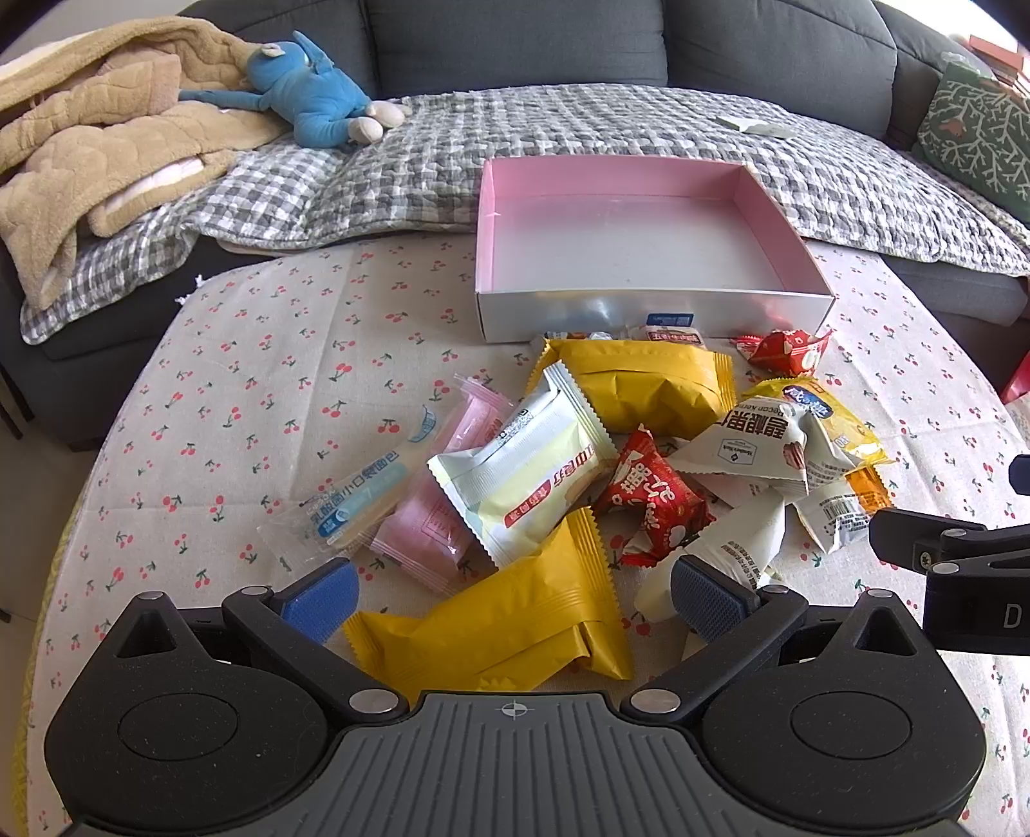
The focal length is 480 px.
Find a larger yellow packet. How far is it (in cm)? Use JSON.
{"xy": [644, 387], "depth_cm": 23.1}
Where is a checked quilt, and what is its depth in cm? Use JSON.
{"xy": [580, 142], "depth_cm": 43.9}
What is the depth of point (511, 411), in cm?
24.2
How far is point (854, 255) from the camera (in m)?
0.416
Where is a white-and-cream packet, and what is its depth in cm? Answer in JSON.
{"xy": [528, 470], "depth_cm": 21.7}
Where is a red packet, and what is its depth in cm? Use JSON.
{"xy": [651, 496], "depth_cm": 19.8}
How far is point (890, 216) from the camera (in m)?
0.402
